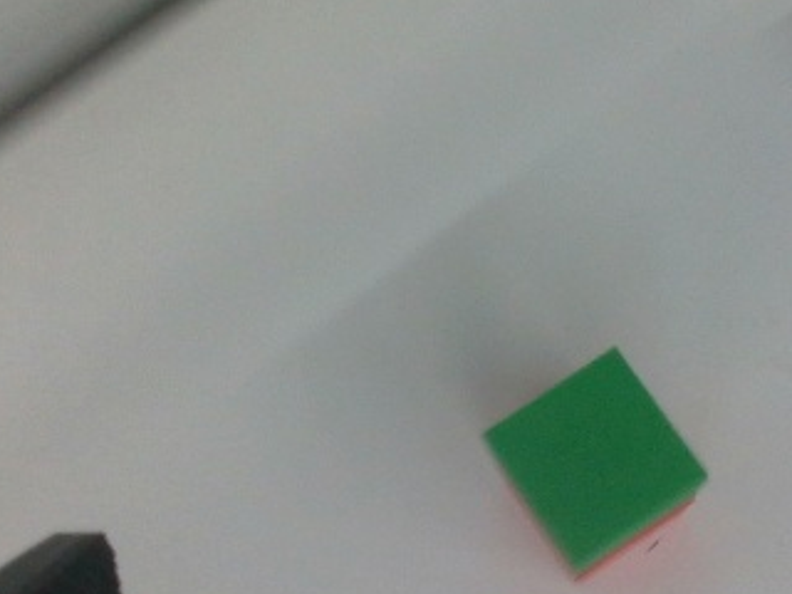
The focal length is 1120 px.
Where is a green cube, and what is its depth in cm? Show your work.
Pixel: (605, 471)
Opposite edges: (549, 389), (644, 531)
Size in pixels = √((644 - 549)² + (531 - 389)²) = 171 px
Actual size ≈ 4.8 cm
Distance from the camera = focal length × actual size / size in pixels = 1120 × 4.8 / 171 = 31.4 cm
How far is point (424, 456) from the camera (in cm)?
43.2
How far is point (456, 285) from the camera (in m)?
0.451
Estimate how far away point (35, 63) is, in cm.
53.6
